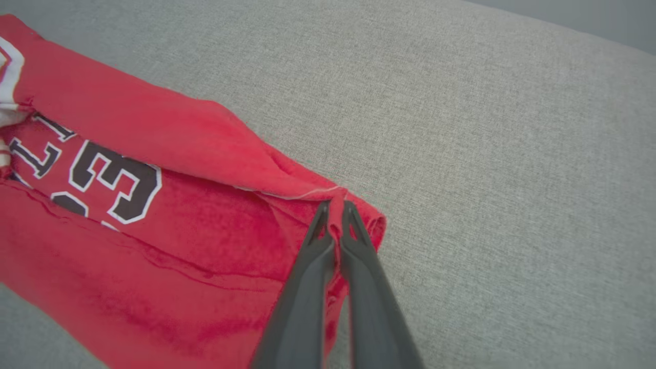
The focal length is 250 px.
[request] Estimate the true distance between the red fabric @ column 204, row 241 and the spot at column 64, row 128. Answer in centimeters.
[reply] It's about 16.0 cm.
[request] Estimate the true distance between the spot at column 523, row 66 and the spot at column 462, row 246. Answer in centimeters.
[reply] It's about 17.2 cm.
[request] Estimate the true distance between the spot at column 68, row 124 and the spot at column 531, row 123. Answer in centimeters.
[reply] It's about 35.3 cm.
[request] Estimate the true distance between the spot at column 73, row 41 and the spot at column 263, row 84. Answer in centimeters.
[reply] It's about 22.0 cm.
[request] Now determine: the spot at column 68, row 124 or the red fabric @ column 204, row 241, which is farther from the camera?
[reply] The spot at column 68, row 124 is farther.
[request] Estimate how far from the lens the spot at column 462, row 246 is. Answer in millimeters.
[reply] 155 mm, roughly.
